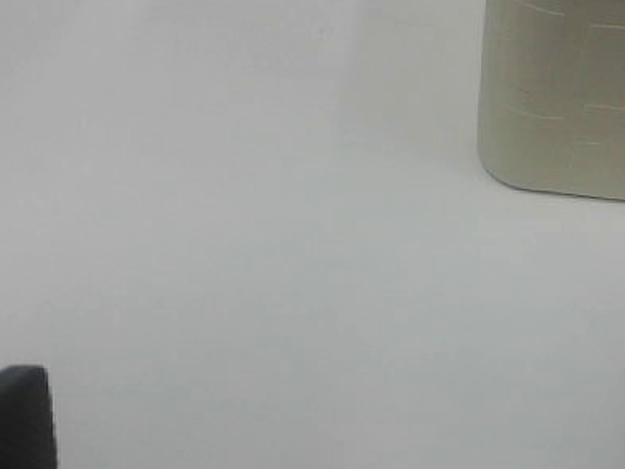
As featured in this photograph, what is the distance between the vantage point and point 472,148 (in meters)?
0.48

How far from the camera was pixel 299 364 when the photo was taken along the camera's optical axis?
0.39 m

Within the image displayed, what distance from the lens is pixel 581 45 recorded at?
367 mm

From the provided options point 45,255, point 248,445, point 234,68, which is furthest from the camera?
point 234,68

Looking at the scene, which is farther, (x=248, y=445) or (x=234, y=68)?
(x=234, y=68)

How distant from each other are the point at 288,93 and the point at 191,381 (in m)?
0.21

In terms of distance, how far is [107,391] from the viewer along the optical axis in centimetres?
39.1

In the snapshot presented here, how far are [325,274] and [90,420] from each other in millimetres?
135

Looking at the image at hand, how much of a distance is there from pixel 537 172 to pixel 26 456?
375 millimetres

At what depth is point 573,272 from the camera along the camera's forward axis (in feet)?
1.38

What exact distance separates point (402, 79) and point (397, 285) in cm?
16.9

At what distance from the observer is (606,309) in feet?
1.33

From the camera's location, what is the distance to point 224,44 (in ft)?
1.83

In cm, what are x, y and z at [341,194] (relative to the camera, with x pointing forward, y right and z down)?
(46.4, 1.7, -2.3)

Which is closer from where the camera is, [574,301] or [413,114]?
[574,301]

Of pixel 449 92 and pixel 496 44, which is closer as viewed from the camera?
pixel 496 44

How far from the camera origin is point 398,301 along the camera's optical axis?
415 millimetres

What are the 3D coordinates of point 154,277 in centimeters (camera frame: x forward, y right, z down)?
(43.2, -8.4, 2.3)

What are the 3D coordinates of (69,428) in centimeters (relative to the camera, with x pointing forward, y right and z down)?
(38.0, -11.2, 8.9)

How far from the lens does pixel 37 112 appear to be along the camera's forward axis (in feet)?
1.71

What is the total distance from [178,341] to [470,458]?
0.15 m

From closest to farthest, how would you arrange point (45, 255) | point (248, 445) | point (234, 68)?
point (248, 445) < point (45, 255) < point (234, 68)

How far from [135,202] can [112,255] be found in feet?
0.13
